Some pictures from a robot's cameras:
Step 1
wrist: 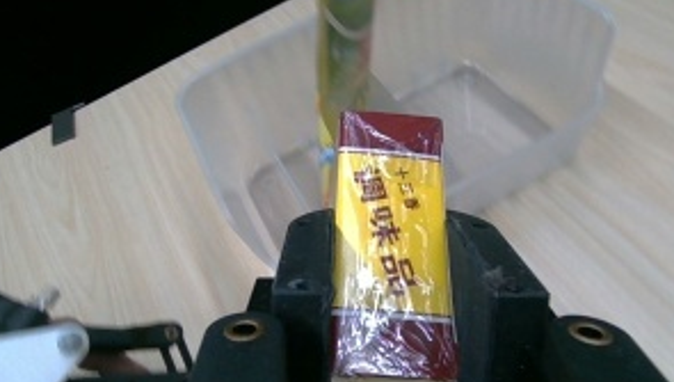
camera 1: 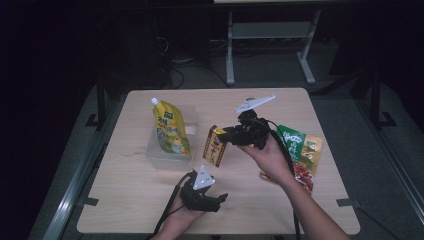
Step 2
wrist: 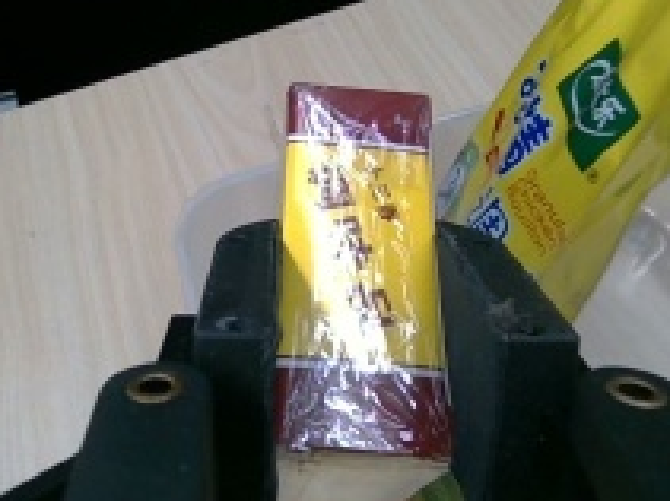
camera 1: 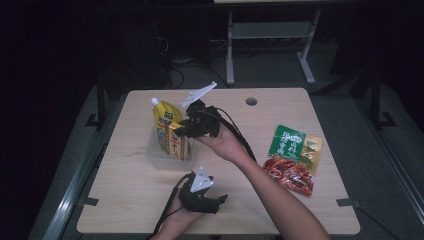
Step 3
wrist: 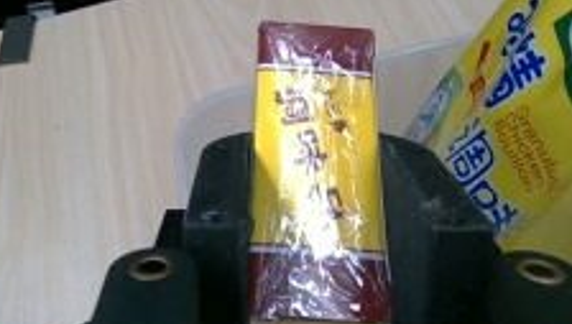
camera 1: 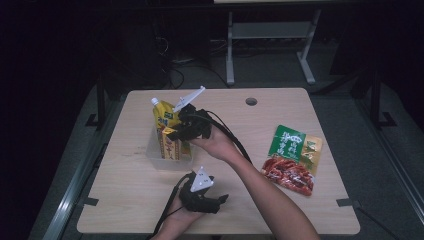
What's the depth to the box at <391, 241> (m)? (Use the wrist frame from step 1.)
The range from the camera to the box at <391, 241> is 0.091 m.

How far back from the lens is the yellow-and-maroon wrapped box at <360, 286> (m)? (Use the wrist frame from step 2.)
The camera sees the yellow-and-maroon wrapped box at <360, 286> at a depth of 0.092 m.

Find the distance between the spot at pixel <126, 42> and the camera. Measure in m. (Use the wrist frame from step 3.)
The range from the camera to the spot at pixel <126, 42> is 0.370 m.

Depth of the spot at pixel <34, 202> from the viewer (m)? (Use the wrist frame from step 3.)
The distance between the lens and the spot at pixel <34, 202> is 0.308 m.

